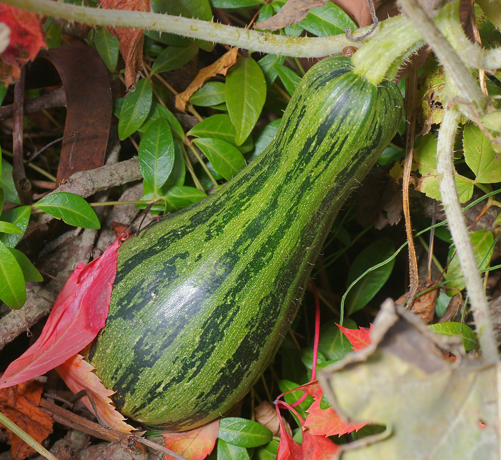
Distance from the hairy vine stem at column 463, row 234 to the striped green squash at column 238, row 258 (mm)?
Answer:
100
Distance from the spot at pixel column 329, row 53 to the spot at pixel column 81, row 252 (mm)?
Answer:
167
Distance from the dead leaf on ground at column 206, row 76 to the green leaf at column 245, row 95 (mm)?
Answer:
27
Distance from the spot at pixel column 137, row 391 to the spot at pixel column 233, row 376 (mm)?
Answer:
46
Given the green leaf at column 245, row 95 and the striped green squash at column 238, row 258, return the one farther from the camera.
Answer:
green leaf
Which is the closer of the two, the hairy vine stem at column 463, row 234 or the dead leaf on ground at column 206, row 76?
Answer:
hairy vine stem
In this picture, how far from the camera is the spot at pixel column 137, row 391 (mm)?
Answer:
285
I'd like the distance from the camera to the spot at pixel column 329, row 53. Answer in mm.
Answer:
290
